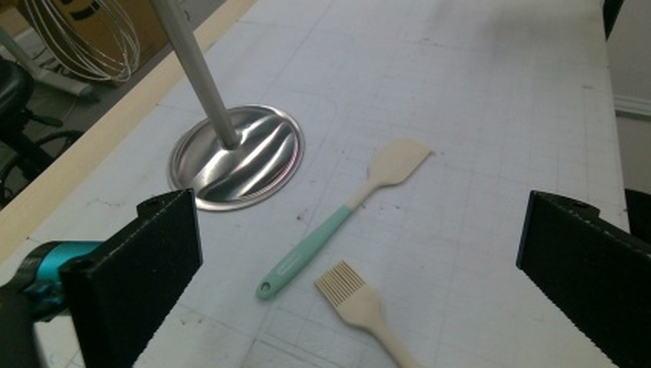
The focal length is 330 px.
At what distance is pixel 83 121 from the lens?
1.42 metres

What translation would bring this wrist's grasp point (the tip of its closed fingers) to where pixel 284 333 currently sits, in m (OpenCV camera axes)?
(-0.040, 0.103, 0.131)

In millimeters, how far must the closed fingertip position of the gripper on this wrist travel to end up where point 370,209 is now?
189

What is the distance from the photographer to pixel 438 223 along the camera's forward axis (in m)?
0.28

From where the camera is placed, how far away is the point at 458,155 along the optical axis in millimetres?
325

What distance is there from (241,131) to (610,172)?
35.6cm

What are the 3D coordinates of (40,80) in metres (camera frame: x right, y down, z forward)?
(-1.324, -0.479, 1.536)

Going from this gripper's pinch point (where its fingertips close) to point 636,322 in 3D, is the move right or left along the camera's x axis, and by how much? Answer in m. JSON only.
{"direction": "right", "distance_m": 0.050}

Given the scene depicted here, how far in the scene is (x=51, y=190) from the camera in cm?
36.1

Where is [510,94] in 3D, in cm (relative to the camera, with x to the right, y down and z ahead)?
(20.4, -9.9, 36.7)

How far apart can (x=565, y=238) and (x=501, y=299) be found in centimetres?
19.3

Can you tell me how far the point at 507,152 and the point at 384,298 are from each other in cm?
18.8

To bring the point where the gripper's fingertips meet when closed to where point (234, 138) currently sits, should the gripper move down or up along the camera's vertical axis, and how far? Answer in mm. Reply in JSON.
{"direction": "up", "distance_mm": 52}

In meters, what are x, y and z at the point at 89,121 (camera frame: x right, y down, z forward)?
(-1.013, -0.265, 1.420)

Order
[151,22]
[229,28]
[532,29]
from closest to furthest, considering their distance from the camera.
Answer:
[532,29]
[229,28]
[151,22]

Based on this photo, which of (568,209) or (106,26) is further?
(106,26)

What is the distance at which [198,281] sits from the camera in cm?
27.5

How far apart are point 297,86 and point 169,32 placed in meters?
0.19

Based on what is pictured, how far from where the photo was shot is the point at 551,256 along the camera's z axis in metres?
0.08

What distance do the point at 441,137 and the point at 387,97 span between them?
0.271 feet

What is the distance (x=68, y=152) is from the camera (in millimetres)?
410

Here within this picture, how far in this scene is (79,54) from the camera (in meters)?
1.39

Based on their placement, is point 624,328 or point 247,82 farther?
point 247,82

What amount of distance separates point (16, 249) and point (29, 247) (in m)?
0.01

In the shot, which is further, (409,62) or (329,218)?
(409,62)

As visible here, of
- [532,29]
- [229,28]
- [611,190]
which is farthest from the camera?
[229,28]

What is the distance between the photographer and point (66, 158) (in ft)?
1.31
